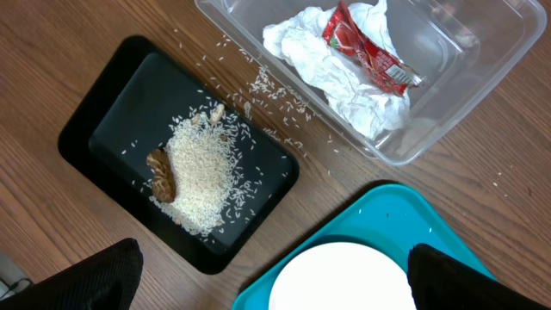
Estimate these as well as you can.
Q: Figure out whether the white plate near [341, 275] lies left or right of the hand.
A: Right
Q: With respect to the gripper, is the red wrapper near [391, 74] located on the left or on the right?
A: Right
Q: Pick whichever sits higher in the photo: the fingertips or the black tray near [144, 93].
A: The black tray near [144, 93]
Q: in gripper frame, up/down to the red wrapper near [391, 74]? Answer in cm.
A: Up: 2.0 cm
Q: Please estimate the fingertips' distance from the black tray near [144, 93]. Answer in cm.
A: 35.2 cm
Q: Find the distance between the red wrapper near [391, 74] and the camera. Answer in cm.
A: 30.0 cm
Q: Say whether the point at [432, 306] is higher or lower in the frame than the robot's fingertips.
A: Lower
